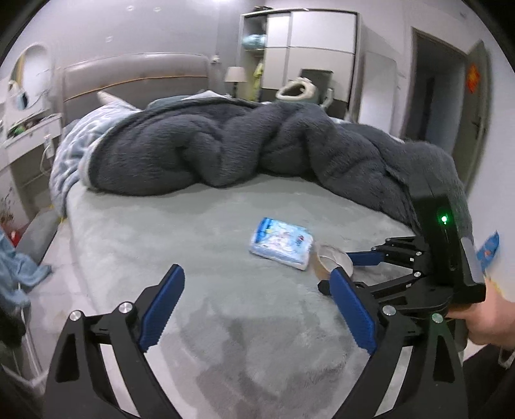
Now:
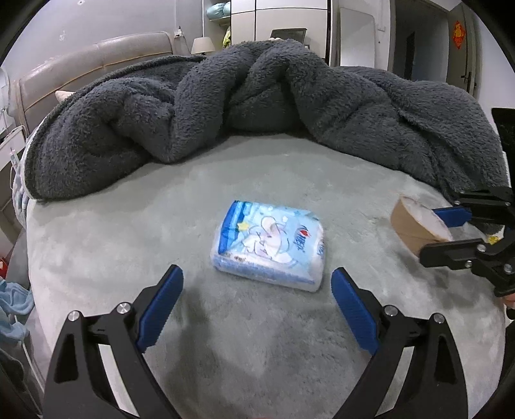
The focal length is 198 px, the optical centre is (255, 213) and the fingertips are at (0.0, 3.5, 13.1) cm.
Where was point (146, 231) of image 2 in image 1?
[204, 228]
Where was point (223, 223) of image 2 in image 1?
[258, 227]
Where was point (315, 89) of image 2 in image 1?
[324, 148]
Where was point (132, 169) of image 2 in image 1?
[186, 185]
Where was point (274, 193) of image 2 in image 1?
[287, 217]
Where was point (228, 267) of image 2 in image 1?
[258, 250]
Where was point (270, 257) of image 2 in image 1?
[282, 247]
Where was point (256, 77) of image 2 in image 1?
[284, 135]
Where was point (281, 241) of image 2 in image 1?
[288, 240]
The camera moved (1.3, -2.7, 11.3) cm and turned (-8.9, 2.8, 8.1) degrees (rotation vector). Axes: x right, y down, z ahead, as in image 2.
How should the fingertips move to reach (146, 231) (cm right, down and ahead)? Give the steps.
Same point in image 1: (204, 228)
Lens distortion: too large to triangulate
Depth: about 16.0 cm
Right of the camera: about -9.9 cm
Down from the camera: about 1.6 cm
Offset = (right, down, depth) - fingertips = (-9.9, 1.6, 16.0) - (0.0, 3.5, 13.1) = (-9.9, -1.9, 2.9) cm
Between the fingers? no
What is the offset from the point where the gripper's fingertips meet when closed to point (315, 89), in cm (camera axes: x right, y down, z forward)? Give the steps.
Same point in image 1: (324, 148)
Lens distortion: too large to triangulate
Depth: about 22.3 cm
Right of the camera: about 8.1 cm
Down from the camera: about -16.9 cm
Offset = (right, down, depth) - fingertips = (8.1, -16.9, 22.3) - (0.0, 3.5, 13.1) = (8.1, -20.4, 9.2) cm
Between the fingers? no
